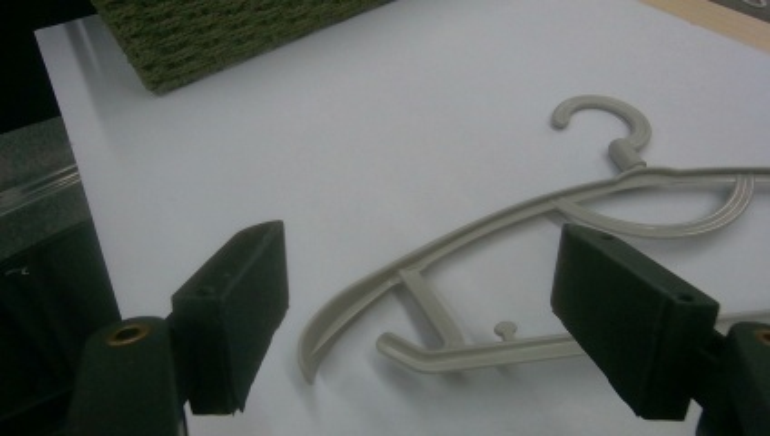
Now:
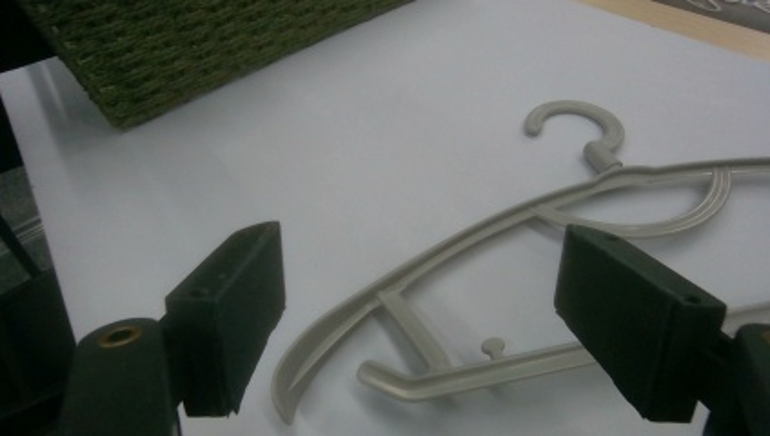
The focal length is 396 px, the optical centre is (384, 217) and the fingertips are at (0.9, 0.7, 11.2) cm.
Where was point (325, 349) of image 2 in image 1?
[348, 319]
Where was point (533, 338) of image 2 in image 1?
[544, 325]
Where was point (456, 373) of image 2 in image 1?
[469, 350]
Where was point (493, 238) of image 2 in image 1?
[512, 227]
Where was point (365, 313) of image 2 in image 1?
[386, 288]
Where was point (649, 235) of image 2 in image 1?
[665, 236]
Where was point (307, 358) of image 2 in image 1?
[330, 326]
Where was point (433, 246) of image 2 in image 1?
[453, 230]
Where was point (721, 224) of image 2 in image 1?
[739, 230]
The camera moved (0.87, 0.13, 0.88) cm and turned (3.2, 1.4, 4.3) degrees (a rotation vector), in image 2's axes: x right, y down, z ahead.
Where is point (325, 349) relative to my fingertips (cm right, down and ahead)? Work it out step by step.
Match in image 1: (348, 319)
Lens distortion: small
With the camera's turn undone = (348, 319) rotated by (-3.2, -1.4, -4.3) degrees = (346, 346)
Shift in x = 346 - 325 = 21 px
Pixels from centre = 346 - 384 = -38 px
Depth = (focal length · move right - pixels from centre · move ahead) / shift = (396 · 0.87 - (-38) · 0.88) / 21 = (344.52 - (-33.44)) / 21 = 377.96 / 21 = 18.0 cm
Right of the camera = (x - centre x) · depth / focal length = (325 - 384) · 18.0 / 396 = -2.7 cm
Down from the camera = (y - centre y) · depth / focal length = (349 - 217) · 18.0 / 396 = 6.0 cm
Offset = (right, down, depth) - fingertips = (-2.7, 6.0, 18.0) - (0.9, 0.7, 11.2) = (-3.6, 5.3, 6.8) cm
Between the fingers? no
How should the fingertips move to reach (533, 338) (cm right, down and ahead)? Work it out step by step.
Match in image 1: (544, 325)
Lens distortion: small
With the camera's turn undone = (544, 325) rotated by (-3.2, -1.4, -4.3) degrees = (544, 336)
Shift in x = 544 - 533 = 11 px
Pixels from centre = 544 - 384 = 160 px
Depth = (focal length · move right - pixels from centre · move ahead) / shift = (396 · 0.87 - 160 · 0.88) / 11 = (344.52 - 140.8) / 11 = 203.72 / 11 = 18.5 cm
Right of the camera = (x - centre x) · depth / focal length = (533 - 384) · 18.5 / 396 = 7.0 cm
Down from the camera = (y - centre y) · depth / focal length = (338 - 217) · 18.5 / 396 = 5.7 cm
Offset = (right, down, depth) - fingertips = (7.0, 5.7, 18.5) - (0.9, 0.7, 11.2) = (6.1, 5.0, 7.3) cm
Between the fingers? no
